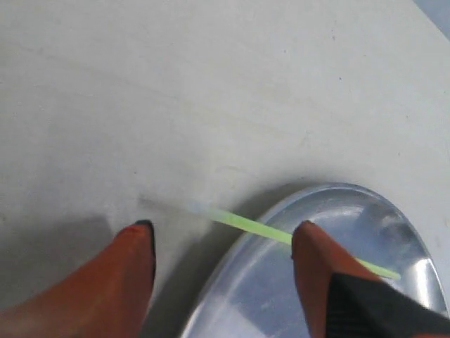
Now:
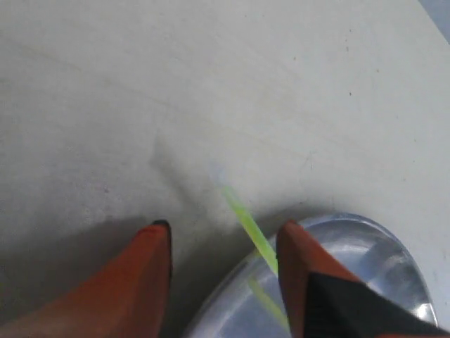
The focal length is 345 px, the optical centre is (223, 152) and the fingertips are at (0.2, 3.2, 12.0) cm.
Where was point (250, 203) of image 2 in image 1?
[253, 179]
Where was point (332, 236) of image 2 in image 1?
[329, 203]
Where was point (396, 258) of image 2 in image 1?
[390, 219]
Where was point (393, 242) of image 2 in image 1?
[387, 206]
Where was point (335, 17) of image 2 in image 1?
[320, 12]
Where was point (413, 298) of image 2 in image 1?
[413, 258]
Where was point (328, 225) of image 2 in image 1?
[325, 194]
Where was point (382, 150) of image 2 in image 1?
[377, 127]
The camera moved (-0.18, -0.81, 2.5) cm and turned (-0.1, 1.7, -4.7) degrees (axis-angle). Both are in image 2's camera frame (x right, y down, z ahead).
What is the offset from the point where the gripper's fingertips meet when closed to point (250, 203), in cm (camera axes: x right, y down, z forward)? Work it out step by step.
Match in image 1: (253, 179)
Lens distortion: small
With the camera's turn undone = (253, 179) rotated by (0.1, -1.7, 4.7) degrees = (240, 180)
Parallax in y = 180 - 203 = -23 px
Pixels from centre = 180 - 152 = 28 px
Depth = (focal length * move down - pixels from centre * move ahead) / parallax = (345 * (-0.81) - 28 * 2.5) / (-23) = (-279.45 - 70) / (-23) = -349.45 / (-23) = 15.2 cm
Right of the camera = (x - centre x) * depth / focal length = (250 - 223) * 15.2 / 345 = 1.2 cm
Down from the camera = (y - centre y) * depth / focal length = (203 - 152) * 15.2 / 345 = 2.2 cm
From the fingertips = (right, down, depth) - fingertips = (1.2, 2.2, 15.2) - (0.2, 3.2, 12.0) = (1.0, -1.0, 3.2) cm
Between the fingers? no
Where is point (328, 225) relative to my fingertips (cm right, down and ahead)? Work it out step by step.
Match in image 1: (325, 194)
Lens distortion: small
With the camera's turn undone = (325, 194) rotated by (0.1, -1.7, 4.7) degrees = (310, 201)
Parallax in y = 201 - 225 = -24 px
Pixels from centre = 201 - 152 = 49 px
Depth = (focal length * move down - pixels from centre * move ahead) / parallax = (345 * (-0.81) - 49 * 2.5) / (-24) = (-279.45 - 122.5) / (-24) = -401.95 / (-24) = 16.7 cm
Right of the camera = (x - centre x) * depth / focal length = (328 - 223) * 16.7 / 345 = 5.1 cm
Down from the camera = (y - centre y) * depth / focal length = (225 - 152) * 16.7 / 345 = 3.5 cm
From the fingertips = (right, down, depth) - fingertips = (5.1, 3.5, 16.7) - (0.2, 3.2, 12.0) = (4.9, 0.3, 4.7) cm
Between the fingers? no
